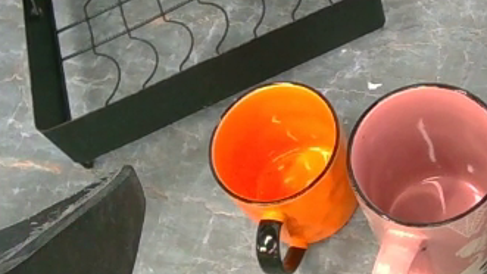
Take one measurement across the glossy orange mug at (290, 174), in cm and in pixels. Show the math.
Actual span ≈ 11.3 cm
Opposite edges: (247, 92), (324, 238)
Apparent span = √((324 - 247)² + (238 - 92)²) = 165 px
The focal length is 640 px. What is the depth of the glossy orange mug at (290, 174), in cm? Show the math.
Distance = focal length × actual span / apparent span = 640 × 11.3 / 165 = 43.8 cm
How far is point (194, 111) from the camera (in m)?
0.51
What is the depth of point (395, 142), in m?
0.39
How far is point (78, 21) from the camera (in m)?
0.61
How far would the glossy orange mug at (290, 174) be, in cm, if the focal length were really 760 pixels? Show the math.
Distance = focal length × actual span / apparent span = 760 × 11.3 / 165 = 52.0 cm
